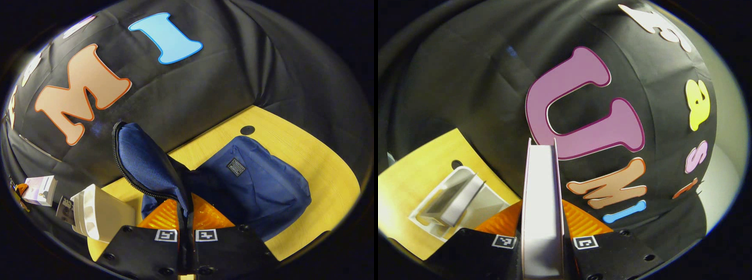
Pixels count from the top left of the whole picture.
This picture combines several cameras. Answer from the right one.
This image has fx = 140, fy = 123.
I need to know which is nearer the camera, point (509, 199) or point (479, 82). Answer: Point (479, 82).
What's the range from the camera to the book near (541, 209) (cm)? Answer: About 10.1 centimetres.
So how far is point (511, 124) from the book near (541, 209) (cm)? Answer: About 36.2 centimetres.
I'd like to know which is nearer the camera: point (643, 166) or point (600, 65). Answer: Point (600, 65).
Relative to the camera, is point (482, 200) farther off than point (511, 124)? Answer: No.
How far is it from point (643, 166) over to point (482, 200) (cm)? Answer: About 56.0 centimetres.
